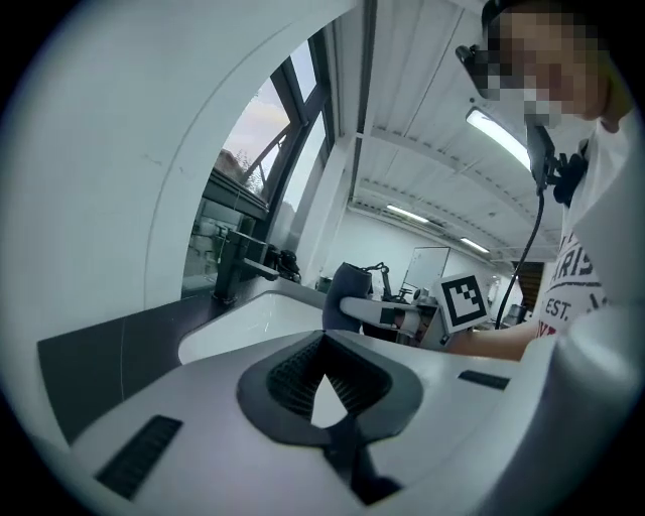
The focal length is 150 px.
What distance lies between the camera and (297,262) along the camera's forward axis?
6.337ft

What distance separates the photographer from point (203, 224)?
66.7 centimetres

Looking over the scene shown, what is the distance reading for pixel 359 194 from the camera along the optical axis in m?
4.062

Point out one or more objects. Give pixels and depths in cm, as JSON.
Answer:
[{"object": "cloth", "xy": [347, 291], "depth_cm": 20.7}, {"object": "faucet", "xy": [237, 267], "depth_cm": 35.4}, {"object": "sink", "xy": [252, 316], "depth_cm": 36.8}]

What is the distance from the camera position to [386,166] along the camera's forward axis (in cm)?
268.9

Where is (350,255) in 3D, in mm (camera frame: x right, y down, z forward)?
(831, -60, 4493)

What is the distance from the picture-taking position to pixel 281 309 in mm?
474

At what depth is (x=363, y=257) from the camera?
174.69 inches

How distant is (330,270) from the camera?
4.593 metres

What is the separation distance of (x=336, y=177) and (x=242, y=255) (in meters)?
1.914

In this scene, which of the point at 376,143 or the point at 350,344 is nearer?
the point at 350,344

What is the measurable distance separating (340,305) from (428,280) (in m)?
3.112

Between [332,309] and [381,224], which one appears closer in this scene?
[332,309]

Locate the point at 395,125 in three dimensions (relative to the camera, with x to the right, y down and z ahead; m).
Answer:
(1.035, -1.872, 1.629)

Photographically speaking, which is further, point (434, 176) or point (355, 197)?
point (355, 197)

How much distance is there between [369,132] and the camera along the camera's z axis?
5.754 ft

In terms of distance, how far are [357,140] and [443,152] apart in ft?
4.508

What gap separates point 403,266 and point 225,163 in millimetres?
4720
